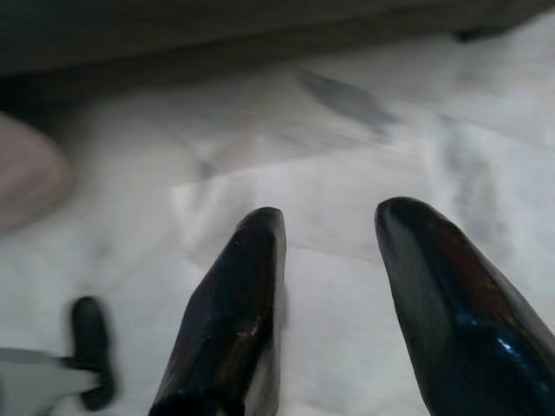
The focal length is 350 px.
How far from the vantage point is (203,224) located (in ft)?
2.201

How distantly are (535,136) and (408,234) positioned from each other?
2.766 ft

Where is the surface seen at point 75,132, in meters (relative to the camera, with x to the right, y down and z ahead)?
(-0.443, -0.159, 0.751)

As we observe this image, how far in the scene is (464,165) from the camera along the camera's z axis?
713mm

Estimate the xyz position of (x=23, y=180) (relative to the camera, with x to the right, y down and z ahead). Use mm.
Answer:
(-360, -35, 488)

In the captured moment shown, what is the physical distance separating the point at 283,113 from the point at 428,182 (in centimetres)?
33.1

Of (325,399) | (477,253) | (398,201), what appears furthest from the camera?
(325,399)

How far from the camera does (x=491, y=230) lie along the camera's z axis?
672mm

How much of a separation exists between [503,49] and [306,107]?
17.81 inches

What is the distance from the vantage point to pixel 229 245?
74mm

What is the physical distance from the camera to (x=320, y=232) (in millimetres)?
663

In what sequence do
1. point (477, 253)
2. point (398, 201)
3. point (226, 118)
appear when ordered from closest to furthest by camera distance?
1. point (477, 253)
2. point (398, 201)
3. point (226, 118)

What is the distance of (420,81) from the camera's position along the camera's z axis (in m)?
0.756

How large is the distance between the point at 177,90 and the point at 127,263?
378 millimetres

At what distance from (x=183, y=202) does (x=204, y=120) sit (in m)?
0.184

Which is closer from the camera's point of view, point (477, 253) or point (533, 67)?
point (477, 253)

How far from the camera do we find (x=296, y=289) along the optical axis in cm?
64.5

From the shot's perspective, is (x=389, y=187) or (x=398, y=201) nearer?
(x=398, y=201)

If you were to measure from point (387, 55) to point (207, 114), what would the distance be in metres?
0.413

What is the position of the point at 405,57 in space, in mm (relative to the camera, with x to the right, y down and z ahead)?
(275, -324, 765)

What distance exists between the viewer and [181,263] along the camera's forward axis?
0.650 meters

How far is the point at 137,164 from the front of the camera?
732 mm

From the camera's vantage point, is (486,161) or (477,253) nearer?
(477,253)
